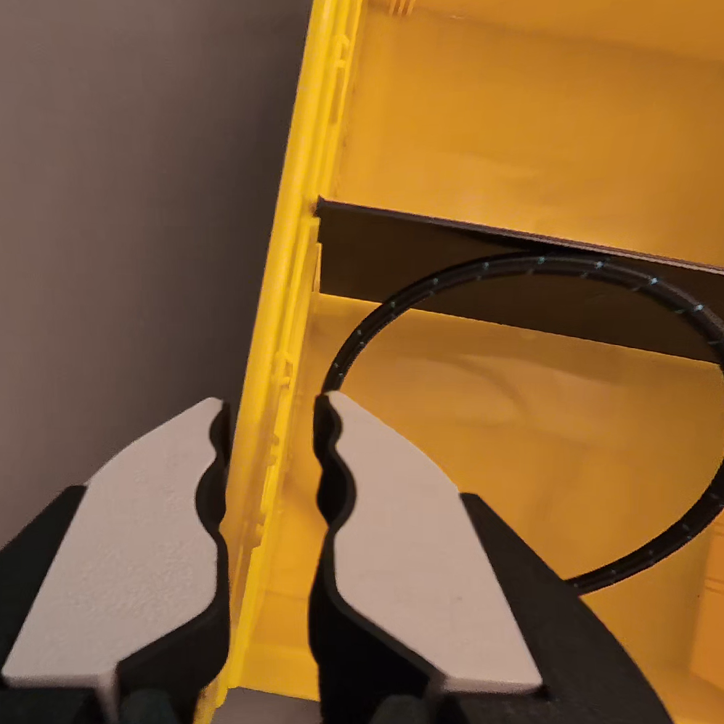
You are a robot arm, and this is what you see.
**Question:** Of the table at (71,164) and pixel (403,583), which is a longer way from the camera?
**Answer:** The table at (71,164) is farther.

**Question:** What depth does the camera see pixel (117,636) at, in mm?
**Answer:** Somewhere near 57 mm.

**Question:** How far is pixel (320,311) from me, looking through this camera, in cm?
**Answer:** 21.5 cm from the camera.

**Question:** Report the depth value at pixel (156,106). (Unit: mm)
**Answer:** Around 227 mm.

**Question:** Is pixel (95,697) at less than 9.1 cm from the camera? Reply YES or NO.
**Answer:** YES

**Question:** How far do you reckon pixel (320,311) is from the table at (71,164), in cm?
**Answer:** About 12.9 cm apart.

